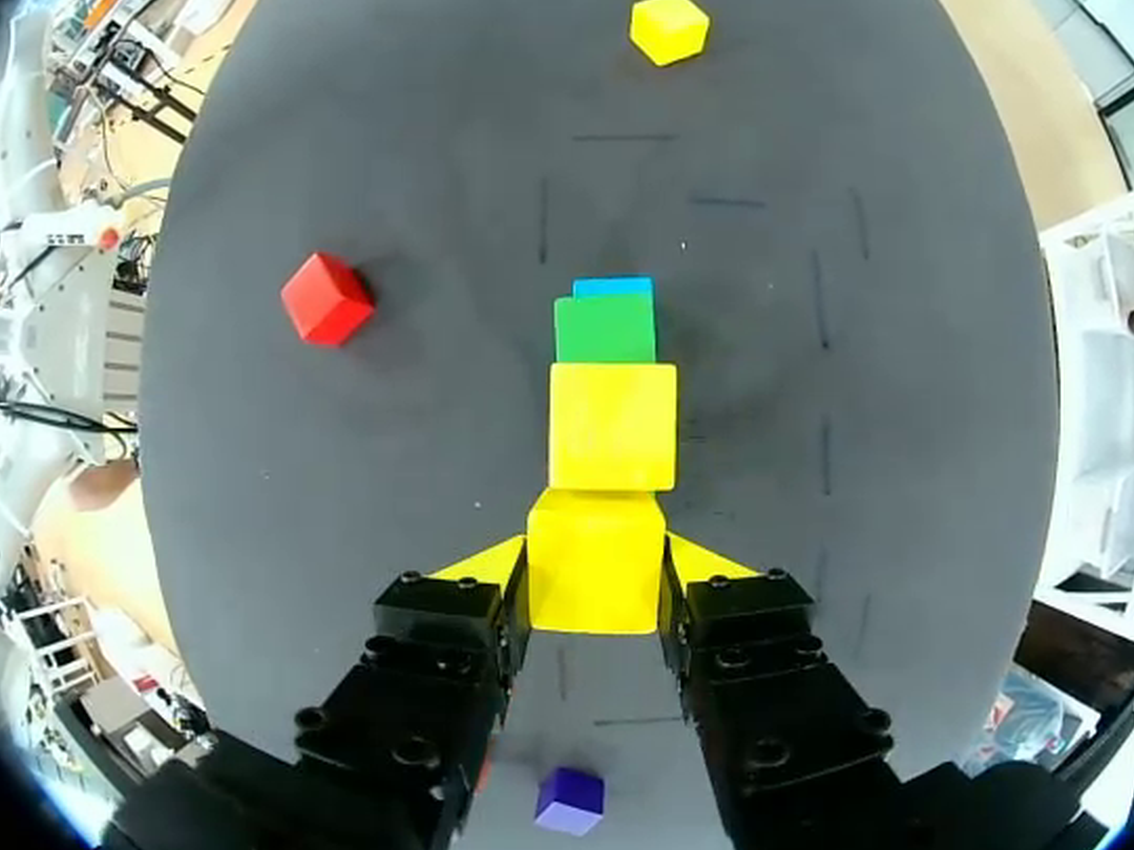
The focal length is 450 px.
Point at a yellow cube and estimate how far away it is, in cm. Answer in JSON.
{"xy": [668, 28], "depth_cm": 17.3}
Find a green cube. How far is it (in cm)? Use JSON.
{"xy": [599, 330], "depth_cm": 13.5}
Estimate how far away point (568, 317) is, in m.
0.135
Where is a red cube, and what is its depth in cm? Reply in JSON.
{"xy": [328, 301], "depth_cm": 16.4}
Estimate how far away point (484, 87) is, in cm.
20.1
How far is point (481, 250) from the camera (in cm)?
19.6
